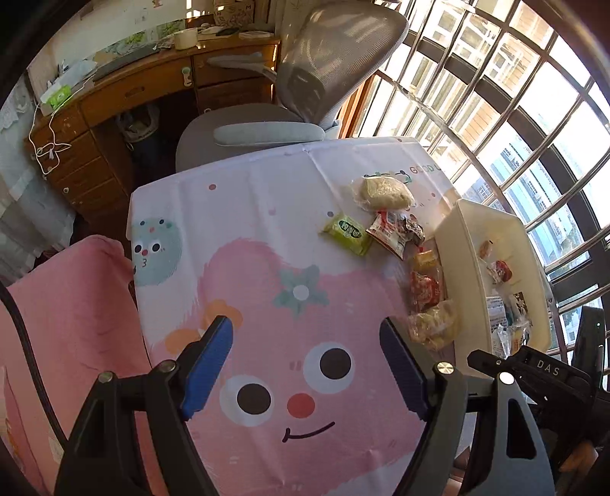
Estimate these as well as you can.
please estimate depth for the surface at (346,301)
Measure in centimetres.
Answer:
Somewhere near 31.5 cm.
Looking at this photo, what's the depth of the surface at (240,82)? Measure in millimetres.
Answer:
Its depth is about 743 mm.
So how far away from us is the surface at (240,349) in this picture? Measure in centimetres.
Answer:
The surface at (240,349) sits about 27.0 cm away.
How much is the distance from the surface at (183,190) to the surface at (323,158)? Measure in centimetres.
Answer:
Roughly 26.2 cm in a straight line.
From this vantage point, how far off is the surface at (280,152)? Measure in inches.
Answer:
16.1 in, roughly.
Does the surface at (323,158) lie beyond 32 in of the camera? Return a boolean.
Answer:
False
